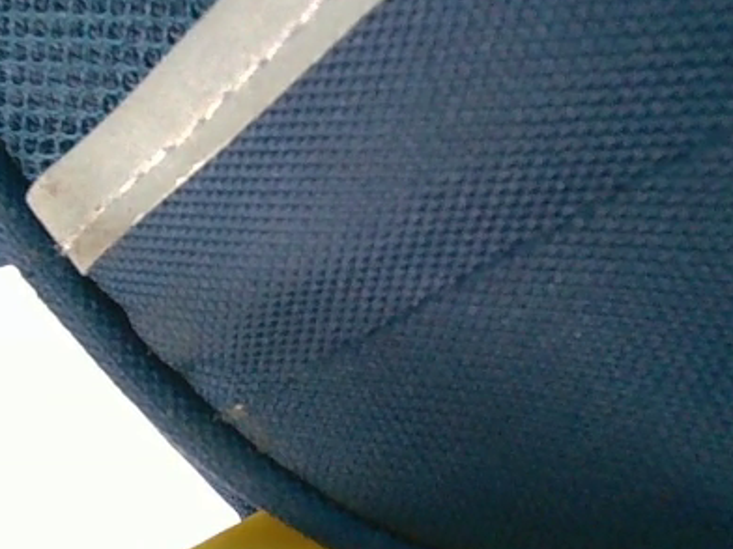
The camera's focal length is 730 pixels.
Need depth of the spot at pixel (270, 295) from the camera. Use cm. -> approx. 7.1 cm
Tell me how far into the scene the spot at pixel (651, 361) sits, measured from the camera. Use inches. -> approx. 2.5 in
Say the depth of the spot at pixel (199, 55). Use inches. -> approx. 2.6 in
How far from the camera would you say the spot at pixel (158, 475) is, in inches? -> approx. 7.6 in
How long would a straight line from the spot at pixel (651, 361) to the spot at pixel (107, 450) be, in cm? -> approx. 16.5 cm
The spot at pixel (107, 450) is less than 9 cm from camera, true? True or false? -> false
